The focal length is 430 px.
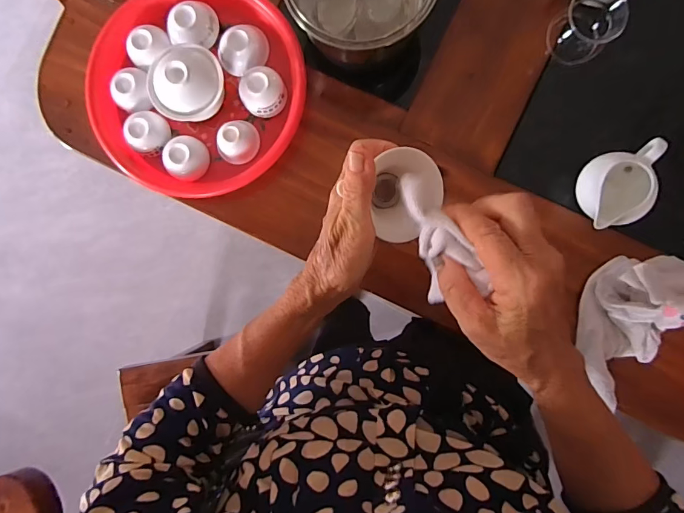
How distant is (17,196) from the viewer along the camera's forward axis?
4.369 ft

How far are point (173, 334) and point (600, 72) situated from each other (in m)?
1.23

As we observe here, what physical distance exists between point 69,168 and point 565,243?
55.93 inches

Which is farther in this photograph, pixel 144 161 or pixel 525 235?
pixel 144 161

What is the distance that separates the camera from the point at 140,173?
1.669 feet

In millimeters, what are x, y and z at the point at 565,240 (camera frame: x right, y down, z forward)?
(258, -19, 495)

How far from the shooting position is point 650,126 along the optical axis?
0.50m

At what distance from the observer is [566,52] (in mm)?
500

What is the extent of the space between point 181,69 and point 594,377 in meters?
0.56

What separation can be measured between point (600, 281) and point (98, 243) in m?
1.33

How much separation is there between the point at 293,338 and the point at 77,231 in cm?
126.3

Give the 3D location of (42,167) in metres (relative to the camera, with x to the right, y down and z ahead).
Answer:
(-0.953, -0.282, 1.359)

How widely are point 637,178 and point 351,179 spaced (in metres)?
0.39

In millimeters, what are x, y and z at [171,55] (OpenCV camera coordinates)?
(-190, -223, 474)

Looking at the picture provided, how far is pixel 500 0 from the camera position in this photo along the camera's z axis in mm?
508

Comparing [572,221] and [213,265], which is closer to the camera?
[572,221]

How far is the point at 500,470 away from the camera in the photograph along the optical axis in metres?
0.29

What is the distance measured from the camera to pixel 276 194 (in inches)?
20.32

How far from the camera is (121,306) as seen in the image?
1318mm

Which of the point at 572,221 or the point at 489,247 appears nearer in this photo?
the point at 489,247

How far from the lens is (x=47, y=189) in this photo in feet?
4.36

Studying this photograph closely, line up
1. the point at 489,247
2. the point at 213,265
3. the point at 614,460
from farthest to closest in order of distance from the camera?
the point at 213,265 → the point at 614,460 → the point at 489,247

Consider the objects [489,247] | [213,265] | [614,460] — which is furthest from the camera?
[213,265]
